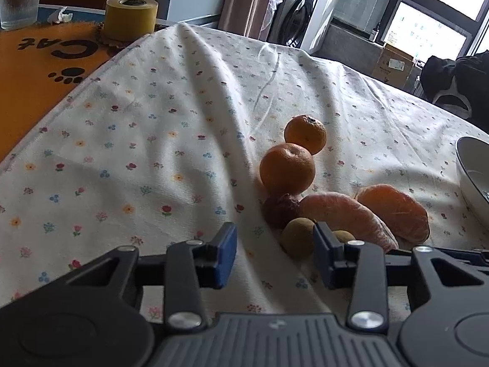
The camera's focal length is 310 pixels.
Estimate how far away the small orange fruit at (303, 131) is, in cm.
28.1
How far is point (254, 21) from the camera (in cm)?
125.3
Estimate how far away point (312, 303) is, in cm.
17.4
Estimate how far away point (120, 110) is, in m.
0.258
